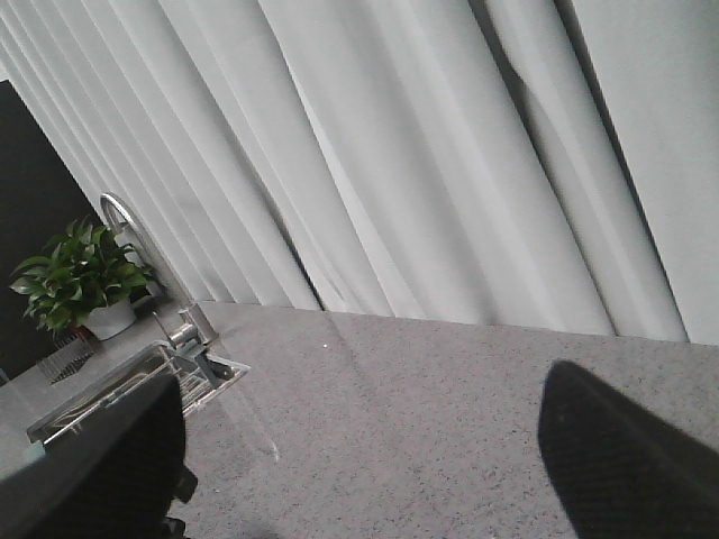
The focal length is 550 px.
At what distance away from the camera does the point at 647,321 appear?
22.39 inches

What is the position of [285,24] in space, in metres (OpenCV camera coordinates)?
(-0.096, -0.289, 0.685)

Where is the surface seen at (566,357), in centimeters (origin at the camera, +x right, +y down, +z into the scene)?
(22.3, 11.0, 60.7)

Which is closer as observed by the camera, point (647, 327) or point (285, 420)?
point (647, 327)

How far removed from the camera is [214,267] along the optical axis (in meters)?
1.444

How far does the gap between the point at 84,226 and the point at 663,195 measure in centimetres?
181.3

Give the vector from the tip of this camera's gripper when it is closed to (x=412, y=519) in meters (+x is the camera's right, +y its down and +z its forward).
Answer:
(0.044, 0.203, 0.380)

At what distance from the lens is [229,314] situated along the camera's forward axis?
4.524ft

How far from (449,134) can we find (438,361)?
0.957 feet

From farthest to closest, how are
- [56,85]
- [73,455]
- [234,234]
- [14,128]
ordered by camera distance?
[14,128], [56,85], [234,234], [73,455]

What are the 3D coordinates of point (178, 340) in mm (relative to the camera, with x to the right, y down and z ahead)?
(-412, 184, 1225)

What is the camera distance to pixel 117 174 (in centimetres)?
157.4

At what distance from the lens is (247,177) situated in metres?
1.054

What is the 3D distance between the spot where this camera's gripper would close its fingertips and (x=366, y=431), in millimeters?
561

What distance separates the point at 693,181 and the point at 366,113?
37.4 centimetres

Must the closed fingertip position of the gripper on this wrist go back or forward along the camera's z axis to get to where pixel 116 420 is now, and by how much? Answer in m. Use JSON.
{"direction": "back", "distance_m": 0.025}

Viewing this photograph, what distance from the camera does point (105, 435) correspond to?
0.087m

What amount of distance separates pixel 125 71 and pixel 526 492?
1.069 metres

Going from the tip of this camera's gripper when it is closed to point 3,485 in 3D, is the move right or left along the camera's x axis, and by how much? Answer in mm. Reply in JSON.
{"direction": "left", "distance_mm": 49}

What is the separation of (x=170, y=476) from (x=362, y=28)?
0.626 meters

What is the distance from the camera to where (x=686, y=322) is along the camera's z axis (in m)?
0.535

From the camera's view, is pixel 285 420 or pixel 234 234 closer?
pixel 285 420

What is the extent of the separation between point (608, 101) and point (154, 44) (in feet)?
2.648

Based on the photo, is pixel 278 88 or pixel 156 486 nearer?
pixel 156 486

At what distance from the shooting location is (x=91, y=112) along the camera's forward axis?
1438 mm

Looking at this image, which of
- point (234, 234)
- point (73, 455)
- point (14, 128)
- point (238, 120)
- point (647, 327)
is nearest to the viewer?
point (73, 455)

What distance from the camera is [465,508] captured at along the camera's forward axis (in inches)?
18.94
